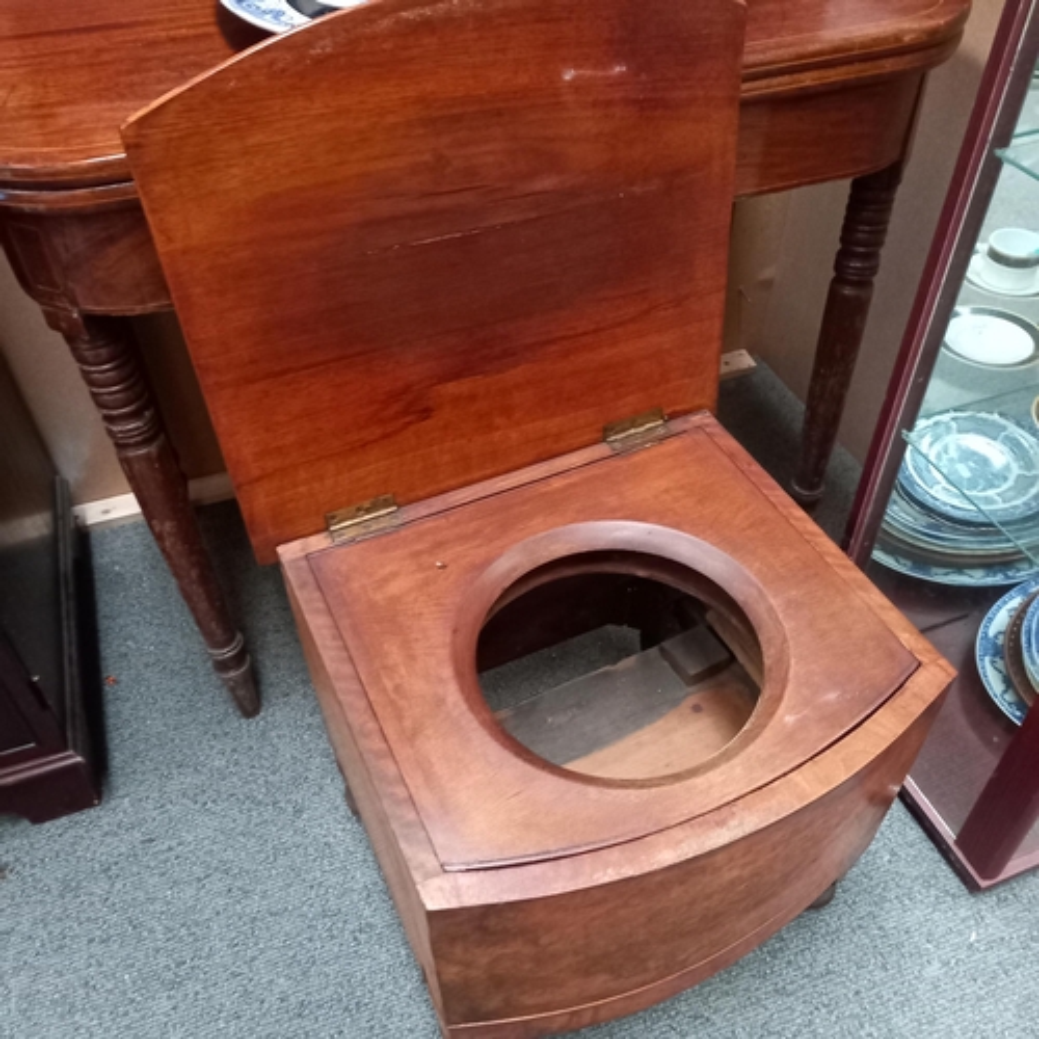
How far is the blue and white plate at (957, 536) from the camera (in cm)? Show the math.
Edges: (884, 512), (1037, 549)
Physical span: about 17.1 cm
Span in pixels = sqrt((1037 - 884)^2 + (549 - 512)^2) = 157 px
Focal length: about 990 px
Distance from the camera = focal length * physical span / span in pixels = 990 * 17.1 / 157 = 107.8 cm
